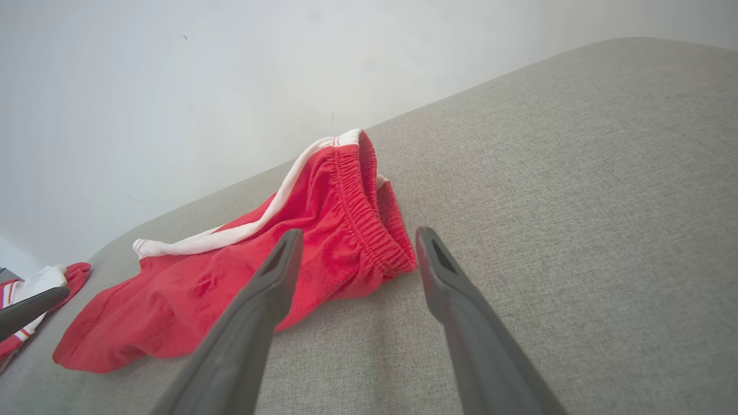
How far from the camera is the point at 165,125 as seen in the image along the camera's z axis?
0.62m

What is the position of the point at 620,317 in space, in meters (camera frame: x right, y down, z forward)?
(0.117, 0.042, 0.129)

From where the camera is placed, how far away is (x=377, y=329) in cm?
17.2

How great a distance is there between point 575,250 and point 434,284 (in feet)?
0.40

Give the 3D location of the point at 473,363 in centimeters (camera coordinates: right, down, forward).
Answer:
(2.3, 3.0, 6.3)

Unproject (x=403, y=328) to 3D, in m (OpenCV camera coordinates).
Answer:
(0.019, 0.059, 0.167)

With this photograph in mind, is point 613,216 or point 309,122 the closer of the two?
point 613,216

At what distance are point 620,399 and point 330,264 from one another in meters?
0.14

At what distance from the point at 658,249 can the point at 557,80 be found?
255 millimetres

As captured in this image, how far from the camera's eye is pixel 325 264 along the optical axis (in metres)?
0.16

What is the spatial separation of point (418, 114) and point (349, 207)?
0.28 m

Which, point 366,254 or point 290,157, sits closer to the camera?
point 366,254

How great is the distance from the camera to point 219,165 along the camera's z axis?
0.67 m

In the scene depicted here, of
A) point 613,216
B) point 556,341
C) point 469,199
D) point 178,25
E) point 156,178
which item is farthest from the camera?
point 156,178

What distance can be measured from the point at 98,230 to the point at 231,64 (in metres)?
0.69

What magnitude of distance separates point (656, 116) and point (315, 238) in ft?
0.90

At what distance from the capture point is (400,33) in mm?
509

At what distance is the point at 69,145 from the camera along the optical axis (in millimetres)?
647

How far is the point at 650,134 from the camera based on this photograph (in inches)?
7.67

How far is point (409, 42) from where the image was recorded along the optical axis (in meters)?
0.52

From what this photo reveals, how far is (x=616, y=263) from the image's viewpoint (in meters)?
0.14

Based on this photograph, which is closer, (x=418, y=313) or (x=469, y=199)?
(x=418, y=313)

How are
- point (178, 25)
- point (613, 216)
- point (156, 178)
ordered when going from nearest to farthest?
1. point (613, 216)
2. point (178, 25)
3. point (156, 178)
